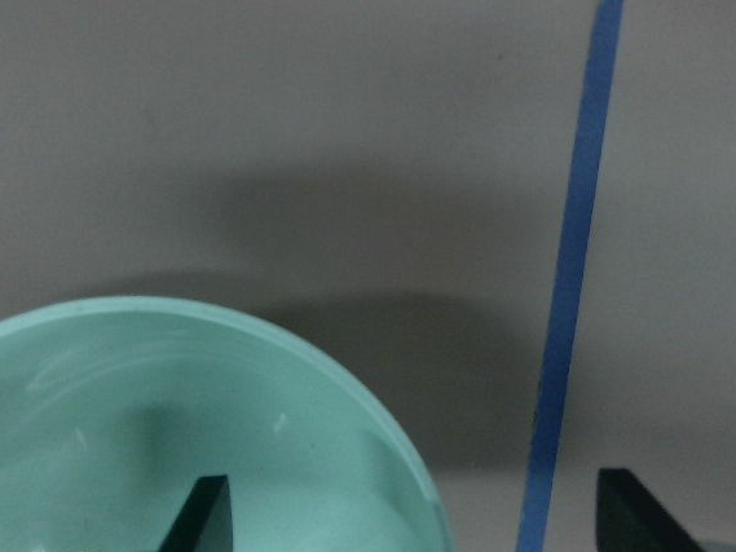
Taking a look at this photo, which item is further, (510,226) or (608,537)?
(510,226)

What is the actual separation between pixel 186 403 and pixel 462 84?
0.436ft

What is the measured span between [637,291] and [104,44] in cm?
18.7

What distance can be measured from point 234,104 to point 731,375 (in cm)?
18.8

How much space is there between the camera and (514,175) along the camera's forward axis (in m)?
0.19

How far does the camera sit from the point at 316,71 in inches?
7.31

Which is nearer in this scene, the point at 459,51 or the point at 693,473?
the point at 459,51

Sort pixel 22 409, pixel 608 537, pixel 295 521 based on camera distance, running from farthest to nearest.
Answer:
pixel 295 521
pixel 22 409
pixel 608 537

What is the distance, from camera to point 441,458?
20.2cm

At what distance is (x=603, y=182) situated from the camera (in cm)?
19.5

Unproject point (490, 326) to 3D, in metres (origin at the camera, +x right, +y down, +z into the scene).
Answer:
(0.041, 0.017, 0.198)

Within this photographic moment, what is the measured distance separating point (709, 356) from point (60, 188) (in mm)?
220

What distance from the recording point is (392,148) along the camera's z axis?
7.46 inches

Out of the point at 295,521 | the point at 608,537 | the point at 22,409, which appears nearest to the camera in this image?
the point at 608,537

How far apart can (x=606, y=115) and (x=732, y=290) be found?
0.241ft

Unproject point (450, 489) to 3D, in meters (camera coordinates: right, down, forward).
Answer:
(0.028, 0.072, 0.204)

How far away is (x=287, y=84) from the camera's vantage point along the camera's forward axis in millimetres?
186

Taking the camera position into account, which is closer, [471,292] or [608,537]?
[608,537]

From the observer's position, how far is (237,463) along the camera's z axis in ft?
0.63

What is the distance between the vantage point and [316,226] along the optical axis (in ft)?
0.63

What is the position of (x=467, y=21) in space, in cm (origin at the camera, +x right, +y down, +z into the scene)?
(3.1, -8.0, 18.6)

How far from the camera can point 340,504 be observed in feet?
0.63

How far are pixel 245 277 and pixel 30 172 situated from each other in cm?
7.4
